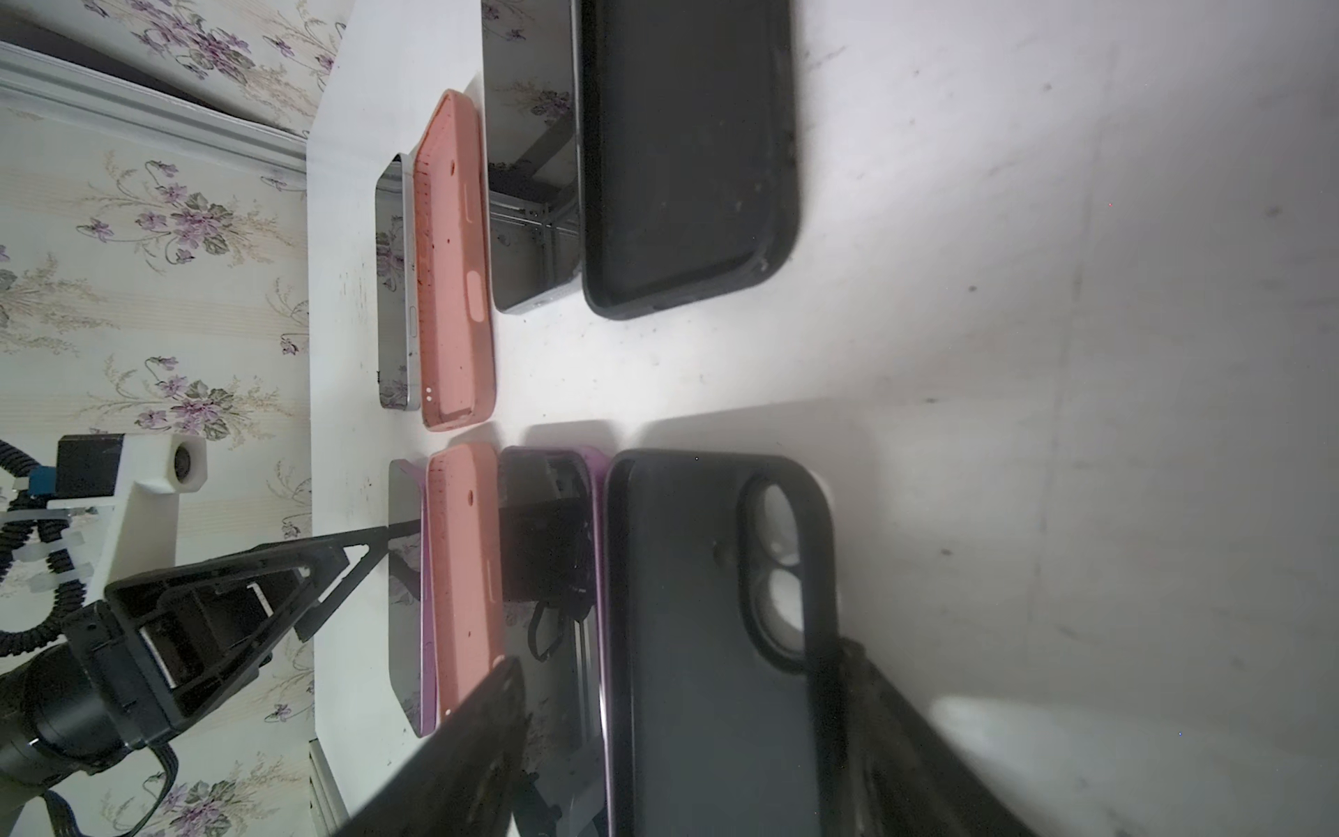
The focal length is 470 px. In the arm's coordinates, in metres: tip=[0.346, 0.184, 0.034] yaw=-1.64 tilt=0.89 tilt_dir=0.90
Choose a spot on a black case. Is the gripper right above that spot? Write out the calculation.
Black case: at (685, 91)
Going straight down, the gripper lands at: (747, 639)
Offset right in the image ≈ -0.018 m
Offset up in the image ≈ 0.129 m
Image right, in the arm's axes = (cos(yaw), sin(yaw)) = (cos(-1.64), sin(-1.64)) = (-0.069, -0.998)
Image up, in the arm's axes = (-sin(yaw), cos(yaw)) = (0.998, -0.069)
Move = offset right · image right + offset up · image up = -0.018 · (-0.069, -0.998) + 0.129 · (0.998, -0.069) = (0.130, 0.009) m
Goal = tip + move = (0.346, 0.184) + (0.130, 0.009) = (0.476, 0.193) m
Length of the move = √(0.130² + 0.009²) = 0.130 m
Lined up (within 0.02 m)? 0.130 ≥ 0.02, so no
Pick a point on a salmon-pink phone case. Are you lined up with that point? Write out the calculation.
Salmon-pink phone case: at (457, 381)
Going straight down, the gripper lands at: (747, 639)
Offset right in the image ≈ -0.188 m
Offset up in the image ≈ 0.065 m
Image right, in the arm's axes = (cos(yaw), sin(yaw)) = (cos(-1.64), sin(-1.64)) = (-0.069, -0.998)
Image up, in the arm's axes = (-sin(yaw), cos(yaw)) = (0.998, -0.069)
Move = offset right · image right + offset up · image up = -0.188 · (-0.069, -0.998) + 0.065 · (0.998, -0.069) = (0.078, 0.183) m
Goal = tip + move = (0.346, 0.184) + (0.078, 0.183) = (0.424, 0.367) m
Length of the move = √(0.078² + 0.183²) = 0.199 m
Lined up (within 0.02 m)? 0.199 ≥ 0.02, so no
